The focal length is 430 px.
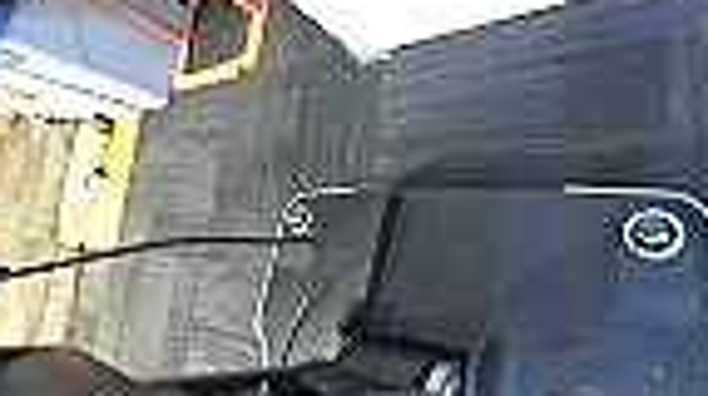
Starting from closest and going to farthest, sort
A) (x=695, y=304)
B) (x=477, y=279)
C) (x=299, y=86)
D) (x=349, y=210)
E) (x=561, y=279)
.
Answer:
1. (x=695, y=304)
2. (x=561, y=279)
3. (x=477, y=279)
4. (x=349, y=210)
5. (x=299, y=86)

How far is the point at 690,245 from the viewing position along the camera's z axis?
48.0 centimetres

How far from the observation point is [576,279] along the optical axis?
0.532 metres

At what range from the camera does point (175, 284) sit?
1418 millimetres

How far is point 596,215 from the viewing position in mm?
544

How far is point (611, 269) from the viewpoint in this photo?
51.5cm

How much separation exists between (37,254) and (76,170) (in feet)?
1.913

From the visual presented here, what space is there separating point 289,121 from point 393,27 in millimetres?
411

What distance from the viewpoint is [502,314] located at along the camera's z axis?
564 millimetres

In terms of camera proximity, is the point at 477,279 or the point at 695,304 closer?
the point at 695,304

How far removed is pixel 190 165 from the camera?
59.95 inches

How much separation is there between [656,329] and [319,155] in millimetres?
867

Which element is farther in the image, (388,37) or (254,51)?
(254,51)

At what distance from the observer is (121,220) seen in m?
1.731

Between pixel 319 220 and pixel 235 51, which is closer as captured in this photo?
pixel 319 220

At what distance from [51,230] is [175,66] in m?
1.194

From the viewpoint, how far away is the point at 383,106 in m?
1.102

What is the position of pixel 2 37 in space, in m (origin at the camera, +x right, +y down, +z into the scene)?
(-1.046, -0.480, 1.234)

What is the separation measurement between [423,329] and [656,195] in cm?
33.9

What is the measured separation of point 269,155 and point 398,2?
0.575m

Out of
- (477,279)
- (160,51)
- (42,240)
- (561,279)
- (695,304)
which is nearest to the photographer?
(695,304)

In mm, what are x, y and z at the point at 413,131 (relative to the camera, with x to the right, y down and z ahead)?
(140, -159, 1040)

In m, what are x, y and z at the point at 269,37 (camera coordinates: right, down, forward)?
(-0.278, -0.530, 1.415)
